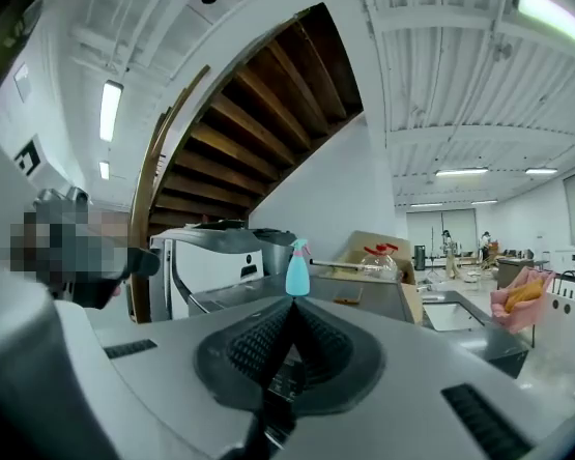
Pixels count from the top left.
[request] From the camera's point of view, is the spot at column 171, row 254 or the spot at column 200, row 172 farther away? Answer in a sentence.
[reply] I think the spot at column 200, row 172.
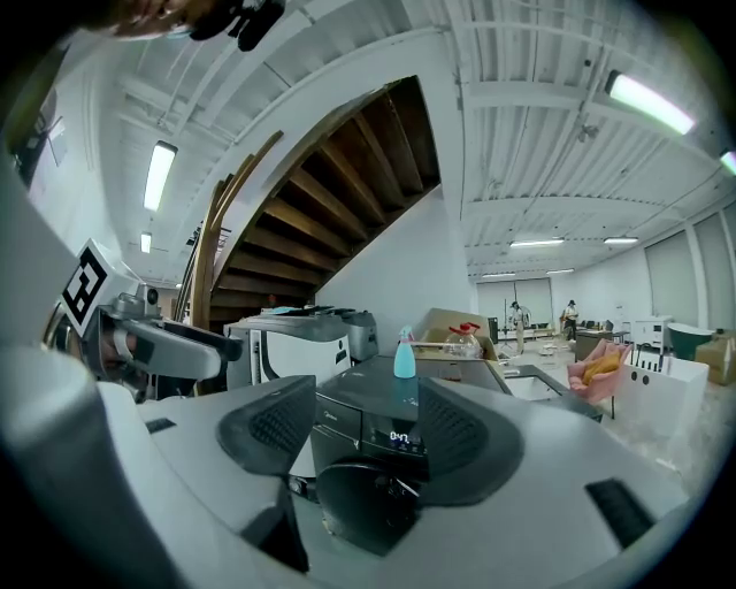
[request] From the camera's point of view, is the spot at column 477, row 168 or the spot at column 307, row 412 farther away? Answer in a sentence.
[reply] I think the spot at column 477, row 168.
